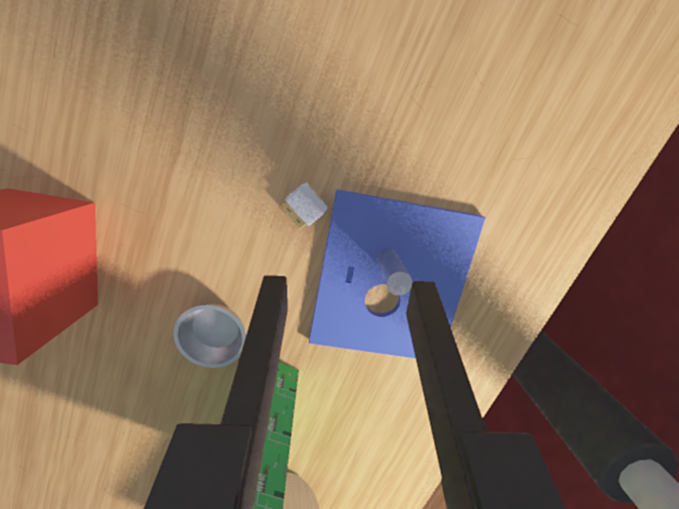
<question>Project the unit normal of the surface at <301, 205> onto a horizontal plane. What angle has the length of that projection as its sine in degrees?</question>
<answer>0 degrees</answer>
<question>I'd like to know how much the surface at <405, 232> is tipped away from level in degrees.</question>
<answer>0 degrees</answer>
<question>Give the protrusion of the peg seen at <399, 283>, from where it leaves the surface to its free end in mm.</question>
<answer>59 millimetres</answer>
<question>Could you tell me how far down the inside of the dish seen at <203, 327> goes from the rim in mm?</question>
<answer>17 millimetres</answer>
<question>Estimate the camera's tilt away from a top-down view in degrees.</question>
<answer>19 degrees</answer>
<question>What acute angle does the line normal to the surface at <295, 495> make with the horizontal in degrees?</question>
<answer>0 degrees</answer>
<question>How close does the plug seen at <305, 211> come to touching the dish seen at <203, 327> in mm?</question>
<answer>100 millimetres</answer>
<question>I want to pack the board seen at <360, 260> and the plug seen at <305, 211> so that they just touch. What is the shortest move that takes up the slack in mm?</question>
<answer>5 millimetres</answer>
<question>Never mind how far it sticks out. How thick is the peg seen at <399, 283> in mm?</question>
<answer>20 millimetres</answer>
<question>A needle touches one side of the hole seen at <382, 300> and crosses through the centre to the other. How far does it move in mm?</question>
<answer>35 millimetres</answer>
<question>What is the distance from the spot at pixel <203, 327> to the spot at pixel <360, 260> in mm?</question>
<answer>167 millimetres</answer>
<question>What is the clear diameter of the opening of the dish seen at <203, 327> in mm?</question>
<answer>59 millimetres</answer>
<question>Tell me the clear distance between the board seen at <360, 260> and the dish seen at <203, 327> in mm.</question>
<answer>60 millimetres</answer>
